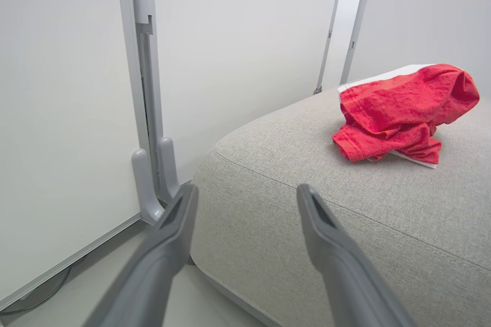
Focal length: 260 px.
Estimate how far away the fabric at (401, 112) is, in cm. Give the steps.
Actual span ≈ 15.7 cm
Edge pixels: (341, 110), (462, 114)
Apparent span = √((462 - 341)² + (114 - 110)²) = 121 px
Distance = focal length · actual span / apparent span = 260 · 15.7 / 121 = 33.7 cm
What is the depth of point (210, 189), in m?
0.39
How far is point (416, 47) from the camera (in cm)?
116.6
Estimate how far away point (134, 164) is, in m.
0.57
